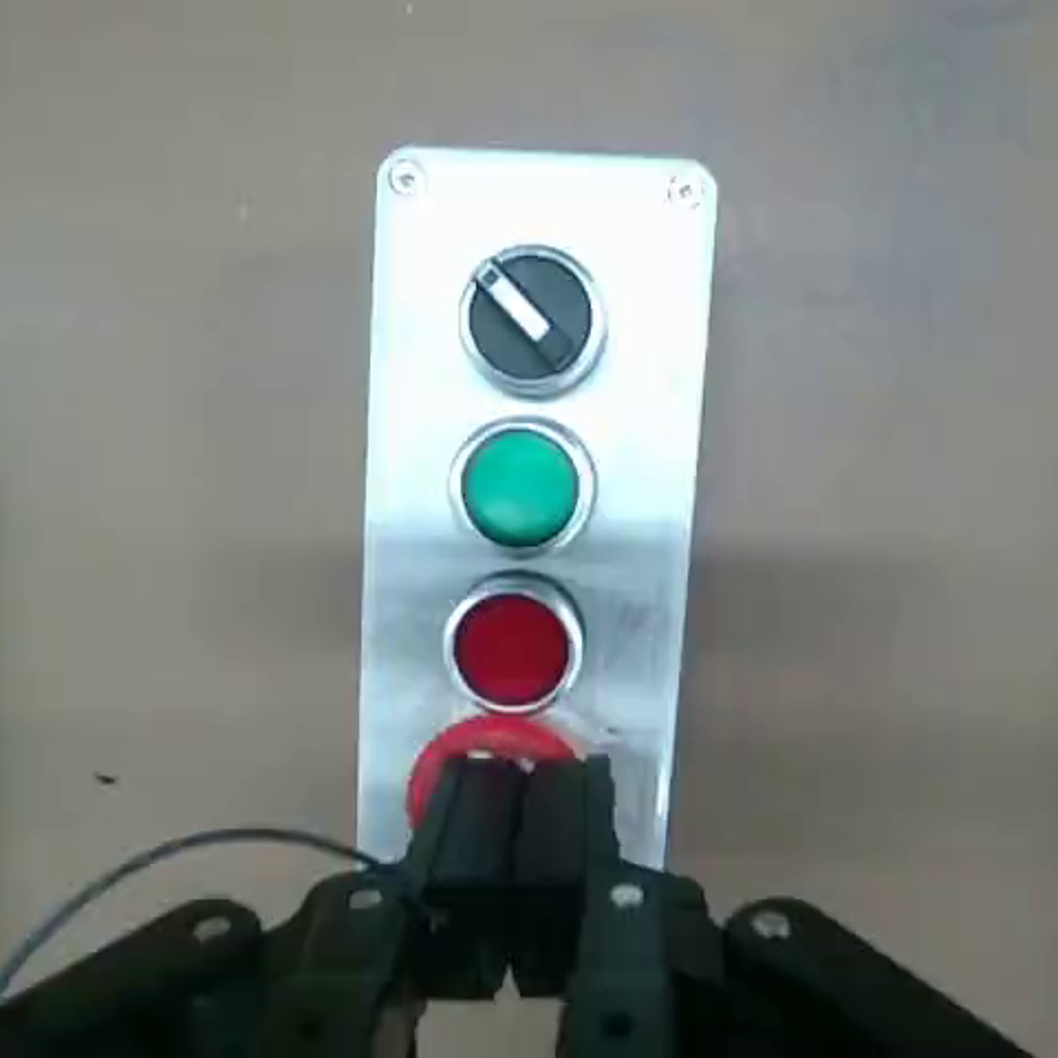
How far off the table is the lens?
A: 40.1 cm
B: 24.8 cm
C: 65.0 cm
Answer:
B: 24.8 cm
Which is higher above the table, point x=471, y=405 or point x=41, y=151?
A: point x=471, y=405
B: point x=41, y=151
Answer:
A: point x=471, y=405
